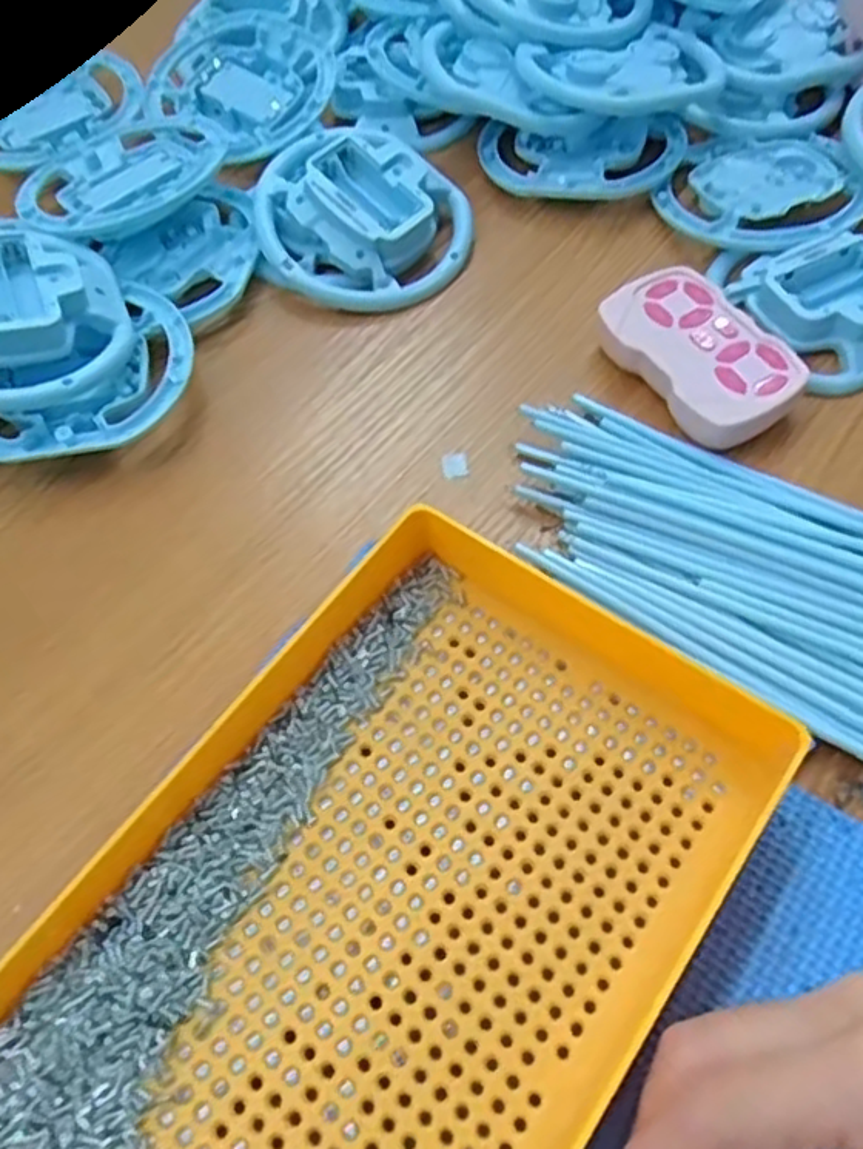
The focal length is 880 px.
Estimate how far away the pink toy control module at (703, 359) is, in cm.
37.8
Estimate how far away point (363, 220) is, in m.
0.41
